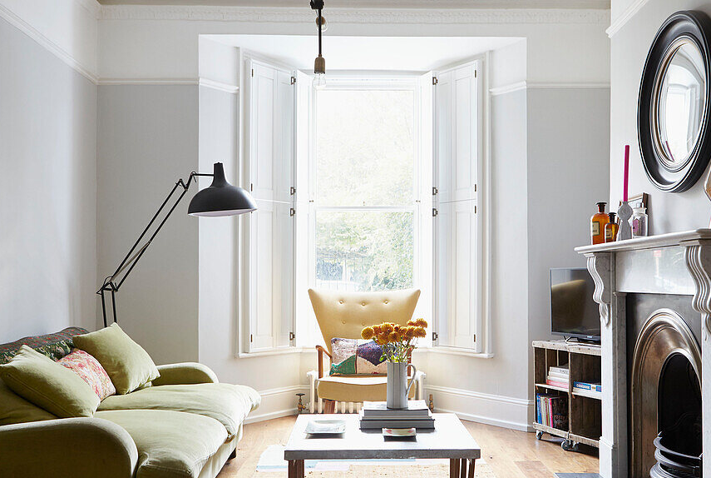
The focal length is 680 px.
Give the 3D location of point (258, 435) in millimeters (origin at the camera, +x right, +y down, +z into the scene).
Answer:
(-683, 1381, 4759)

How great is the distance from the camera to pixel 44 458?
243 cm

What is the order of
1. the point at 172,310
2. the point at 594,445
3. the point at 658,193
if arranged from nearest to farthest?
the point at 658,193 → the point at 594,445 → the point at 172,310

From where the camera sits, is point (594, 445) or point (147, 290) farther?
point (147, 290)

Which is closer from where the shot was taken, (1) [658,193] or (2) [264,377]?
(1) [658,193]

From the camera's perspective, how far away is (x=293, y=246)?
5544mm

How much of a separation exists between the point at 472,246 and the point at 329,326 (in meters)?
1.27

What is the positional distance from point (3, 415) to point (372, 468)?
2024mm

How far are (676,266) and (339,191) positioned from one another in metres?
3.39

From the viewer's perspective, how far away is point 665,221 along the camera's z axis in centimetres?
318

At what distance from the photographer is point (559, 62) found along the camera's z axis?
508 cm

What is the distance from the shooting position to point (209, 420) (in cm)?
327

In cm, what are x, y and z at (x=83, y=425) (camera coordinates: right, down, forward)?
(-99, 68, 247)

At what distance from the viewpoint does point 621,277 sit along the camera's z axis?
11.4 feet

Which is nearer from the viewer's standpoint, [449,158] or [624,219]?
[624,219]

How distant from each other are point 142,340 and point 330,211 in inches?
73.1

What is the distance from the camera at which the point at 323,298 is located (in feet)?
17.5

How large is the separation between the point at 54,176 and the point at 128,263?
3.00 feet

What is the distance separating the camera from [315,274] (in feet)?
19.0

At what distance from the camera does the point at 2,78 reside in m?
3.71

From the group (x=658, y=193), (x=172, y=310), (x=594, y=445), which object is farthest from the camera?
(x=172, y=310)

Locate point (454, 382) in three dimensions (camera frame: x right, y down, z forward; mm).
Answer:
(786, 1139, 5371)

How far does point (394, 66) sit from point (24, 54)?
111 inches
